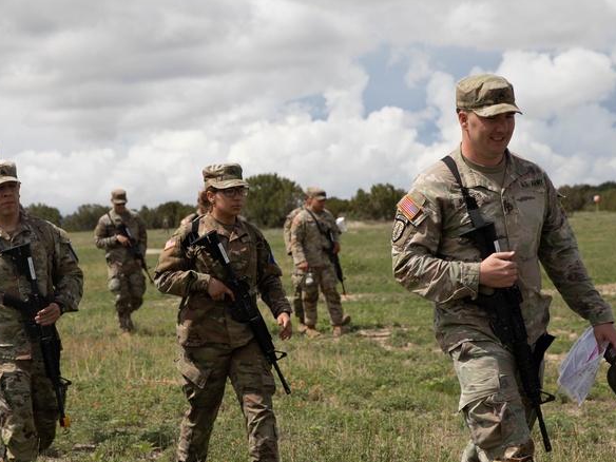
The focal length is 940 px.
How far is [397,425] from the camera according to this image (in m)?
8.17

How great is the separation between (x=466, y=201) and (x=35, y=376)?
3.18m

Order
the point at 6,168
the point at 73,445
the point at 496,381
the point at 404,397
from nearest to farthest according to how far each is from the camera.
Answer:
the point at 496,381 → the point at 6,168 → the point at 73,445 → the point at 404,397

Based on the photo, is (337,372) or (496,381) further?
(337,372)

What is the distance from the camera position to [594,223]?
52.6 metres

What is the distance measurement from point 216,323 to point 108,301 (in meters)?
16.3

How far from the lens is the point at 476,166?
15.5 ft

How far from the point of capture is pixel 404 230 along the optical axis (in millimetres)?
4647

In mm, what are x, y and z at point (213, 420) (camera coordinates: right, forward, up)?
(-638, 6297, -1283)

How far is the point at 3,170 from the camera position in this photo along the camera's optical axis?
6.00 metres

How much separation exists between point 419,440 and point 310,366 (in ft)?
13.5

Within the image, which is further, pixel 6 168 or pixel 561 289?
pixel 6 168

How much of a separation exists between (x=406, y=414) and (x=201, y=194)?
2790mm

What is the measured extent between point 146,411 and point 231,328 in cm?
300

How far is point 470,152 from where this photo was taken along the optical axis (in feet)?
15.5

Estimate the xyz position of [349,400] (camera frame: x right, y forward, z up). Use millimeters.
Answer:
(417, 9449, -1701)

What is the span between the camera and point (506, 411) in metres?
4.24

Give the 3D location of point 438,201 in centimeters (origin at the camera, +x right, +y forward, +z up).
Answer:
(62, 460, 14)

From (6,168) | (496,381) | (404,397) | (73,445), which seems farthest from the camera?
(404,397)

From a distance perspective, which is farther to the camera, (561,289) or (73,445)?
(73,445)

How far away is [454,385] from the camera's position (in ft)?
33.3

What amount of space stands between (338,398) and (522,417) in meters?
5.37

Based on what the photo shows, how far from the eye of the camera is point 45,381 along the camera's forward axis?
6.15 metres
